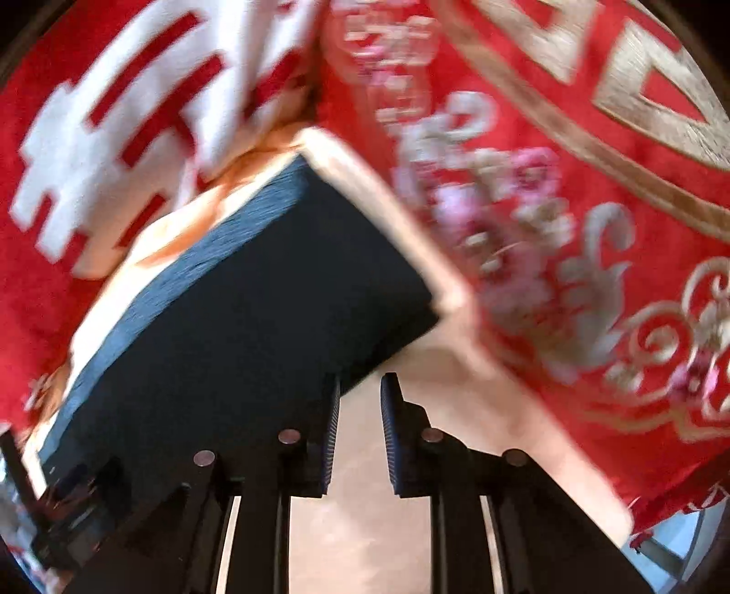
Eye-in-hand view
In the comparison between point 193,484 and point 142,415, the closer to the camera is point 193,484.
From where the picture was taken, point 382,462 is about 0.158 m away.
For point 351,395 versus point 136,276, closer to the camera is point 351,395.
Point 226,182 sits 0.202 m from the camera.
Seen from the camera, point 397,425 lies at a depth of 0.087 m.
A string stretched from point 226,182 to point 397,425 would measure 0.224 m.
